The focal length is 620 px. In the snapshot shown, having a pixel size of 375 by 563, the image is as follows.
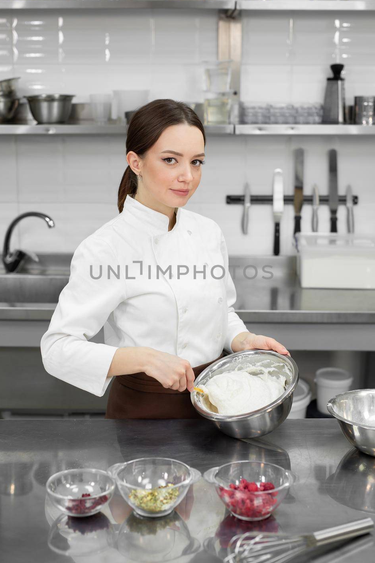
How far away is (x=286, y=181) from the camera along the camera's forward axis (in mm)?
3093

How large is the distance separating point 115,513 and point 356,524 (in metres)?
0.42

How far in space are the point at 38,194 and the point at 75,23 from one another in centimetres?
84

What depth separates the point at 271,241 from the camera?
316 centimetres

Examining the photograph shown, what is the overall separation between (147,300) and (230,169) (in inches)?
64.4

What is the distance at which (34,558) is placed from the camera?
3.31ft

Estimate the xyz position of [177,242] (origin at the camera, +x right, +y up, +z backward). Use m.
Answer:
(-0.03, 0.11, -1.68)

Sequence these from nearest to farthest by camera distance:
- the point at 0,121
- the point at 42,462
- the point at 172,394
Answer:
the point at 42,462 < the point at 172,394 < the point at 0,121

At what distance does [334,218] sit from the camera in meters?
3.07

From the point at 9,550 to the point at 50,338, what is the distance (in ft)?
1.78

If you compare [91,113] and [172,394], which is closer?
[172,394]

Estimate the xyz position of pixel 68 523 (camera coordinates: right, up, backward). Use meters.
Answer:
(-0.21, -0.43, -1.10)

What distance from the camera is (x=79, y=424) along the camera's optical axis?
1.48 m

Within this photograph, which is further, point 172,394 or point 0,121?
point 0,121

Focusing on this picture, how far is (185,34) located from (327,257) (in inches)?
49.6

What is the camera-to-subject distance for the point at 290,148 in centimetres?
306

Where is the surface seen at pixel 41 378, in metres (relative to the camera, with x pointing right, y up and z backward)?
(-0.70, -0.47, -2.98)

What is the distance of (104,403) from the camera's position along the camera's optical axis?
9.67 feet

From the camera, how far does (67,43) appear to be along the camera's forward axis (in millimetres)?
2970

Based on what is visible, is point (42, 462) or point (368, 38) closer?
point (42, 462)

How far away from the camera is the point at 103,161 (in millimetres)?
3082

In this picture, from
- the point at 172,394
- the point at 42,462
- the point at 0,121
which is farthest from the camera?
the point at 0,121

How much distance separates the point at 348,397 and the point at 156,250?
60 cm
